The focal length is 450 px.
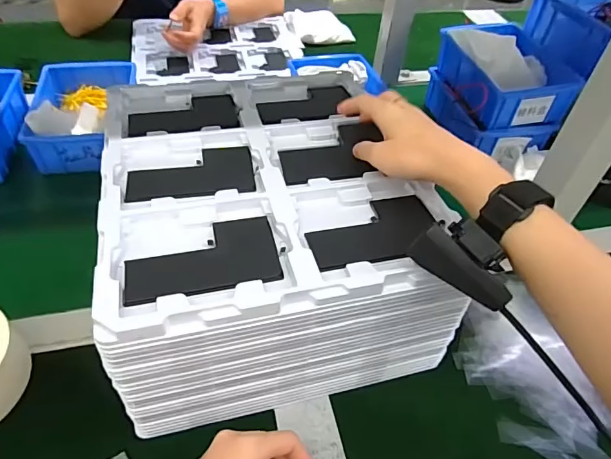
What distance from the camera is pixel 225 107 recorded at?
46.9cm

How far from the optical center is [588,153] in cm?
41.2

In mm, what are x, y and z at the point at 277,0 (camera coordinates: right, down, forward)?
(-60, -490, 955)

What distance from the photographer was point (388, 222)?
36.3cm

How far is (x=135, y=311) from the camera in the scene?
279 mm

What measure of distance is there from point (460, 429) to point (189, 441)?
9.02 inches

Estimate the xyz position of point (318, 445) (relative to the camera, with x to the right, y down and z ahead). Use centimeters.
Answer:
(1.1, 18.0, 37.2)

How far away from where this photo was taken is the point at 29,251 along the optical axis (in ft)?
1.927

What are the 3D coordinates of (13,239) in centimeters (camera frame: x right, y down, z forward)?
(-37.9, 1.3, 57.7)

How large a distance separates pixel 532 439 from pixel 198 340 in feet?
0.999

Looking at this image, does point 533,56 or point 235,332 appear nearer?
point 235,332

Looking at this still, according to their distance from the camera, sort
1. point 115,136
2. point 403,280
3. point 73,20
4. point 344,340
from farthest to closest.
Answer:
1. point 73,20
2. point 115,136
3. point 344,340
4. point 403,280

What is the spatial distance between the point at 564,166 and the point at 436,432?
27.7 cm

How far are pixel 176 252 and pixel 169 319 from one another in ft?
0.196

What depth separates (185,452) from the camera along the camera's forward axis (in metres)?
0.357

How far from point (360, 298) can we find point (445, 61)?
522 mm

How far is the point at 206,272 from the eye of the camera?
1.019 ft

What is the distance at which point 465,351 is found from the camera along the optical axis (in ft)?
1.453

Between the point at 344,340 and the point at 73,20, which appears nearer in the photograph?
the point at 344,340

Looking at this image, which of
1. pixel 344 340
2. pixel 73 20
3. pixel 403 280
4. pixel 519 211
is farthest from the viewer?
pixel 73 20

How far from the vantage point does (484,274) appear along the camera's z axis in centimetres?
28.6

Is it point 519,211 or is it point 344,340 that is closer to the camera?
point 519,211

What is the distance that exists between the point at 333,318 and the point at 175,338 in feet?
0.365
